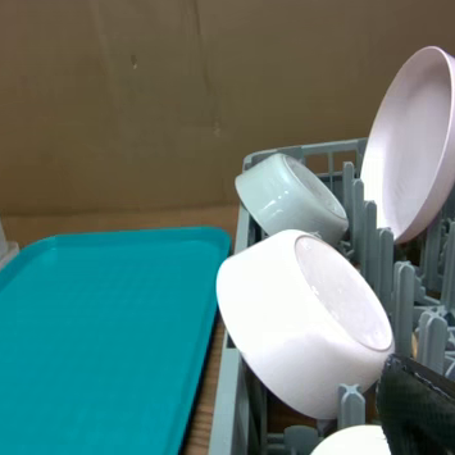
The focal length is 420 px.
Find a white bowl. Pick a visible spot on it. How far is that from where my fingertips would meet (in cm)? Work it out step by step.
Where the fingertips would meet: pixel (175, 375), depth ≈ 9.5 cm
White bowl: pixel (301, 309), depth ≈ 21.8 cm
Forward = object depth - fingertip depth = 21.8 - 9.5 = 12.3 cm
Right of the fingertips ≈ 6.6 cm
Down from the fingertips ≈ 1.1 cm
Total distance = sqrt(forward^2 + right^2 + down^2) = sqrt(12.3^2 + 6.6^2 + 1.1^2) = 14.0 cm
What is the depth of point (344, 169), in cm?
46.1
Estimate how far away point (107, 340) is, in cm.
40.2
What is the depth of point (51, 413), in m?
0.332
